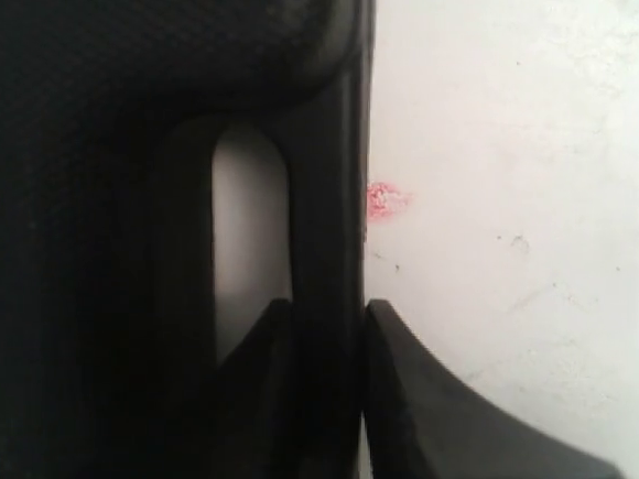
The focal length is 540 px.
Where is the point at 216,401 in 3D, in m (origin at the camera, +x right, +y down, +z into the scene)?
(-0.014, 0.023, 0.077)

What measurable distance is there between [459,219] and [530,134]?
2.5 centimetres

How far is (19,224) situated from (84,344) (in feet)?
0.069

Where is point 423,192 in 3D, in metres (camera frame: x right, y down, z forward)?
(0.025, -0.011, 0.130)

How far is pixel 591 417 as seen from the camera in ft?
0.445

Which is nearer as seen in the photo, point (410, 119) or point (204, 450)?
point (204, 450)

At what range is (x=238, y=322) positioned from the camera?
141 mm

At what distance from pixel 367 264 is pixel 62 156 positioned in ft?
0.254

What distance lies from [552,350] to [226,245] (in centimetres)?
8.4

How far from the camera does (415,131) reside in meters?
0.128

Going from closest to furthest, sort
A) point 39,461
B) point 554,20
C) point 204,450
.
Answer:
point 204,450 → point 39,461 → point 554,20

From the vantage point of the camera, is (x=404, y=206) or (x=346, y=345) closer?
(x=346, y=345)

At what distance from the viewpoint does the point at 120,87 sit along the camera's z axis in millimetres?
76

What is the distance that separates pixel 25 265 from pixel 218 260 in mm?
61

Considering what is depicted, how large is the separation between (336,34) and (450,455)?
57 mm

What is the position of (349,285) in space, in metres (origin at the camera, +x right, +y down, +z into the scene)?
(0.006, 0.009, 0.101)

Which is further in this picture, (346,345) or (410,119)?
(410,119)

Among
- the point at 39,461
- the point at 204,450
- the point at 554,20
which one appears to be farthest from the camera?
the point at 554,20

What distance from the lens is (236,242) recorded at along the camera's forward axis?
0.138 metres

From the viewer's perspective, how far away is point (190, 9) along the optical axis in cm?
7.2

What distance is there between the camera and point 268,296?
0.139 m

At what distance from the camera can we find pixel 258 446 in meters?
0.064

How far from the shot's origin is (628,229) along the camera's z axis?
12.6cm
